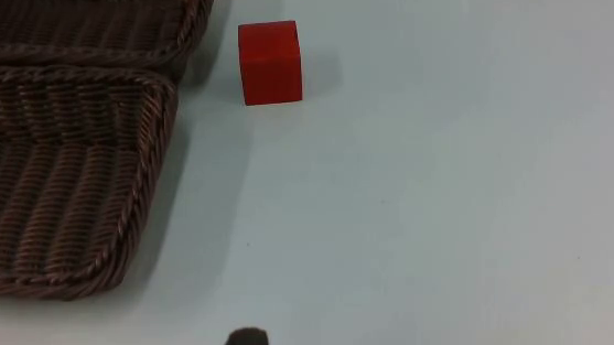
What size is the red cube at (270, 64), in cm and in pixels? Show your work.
Real size ≈ 6.6 cm
Edges: (267, 23), (273, 103)
Size in the image = √((273 − 267)² + (103 − 23)²) = 80 px
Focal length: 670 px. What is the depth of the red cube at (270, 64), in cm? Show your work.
Depth = focal length × real size / size in the image = 670 × 6.6 / 80 = 55.3 cm
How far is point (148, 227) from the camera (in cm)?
49.4
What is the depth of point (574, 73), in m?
0.581
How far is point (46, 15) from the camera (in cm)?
64.7
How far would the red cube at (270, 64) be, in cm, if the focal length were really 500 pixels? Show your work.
Depth = focal length × real size / size in the image = 500 × 6.6 / 80 = 41.2 cm
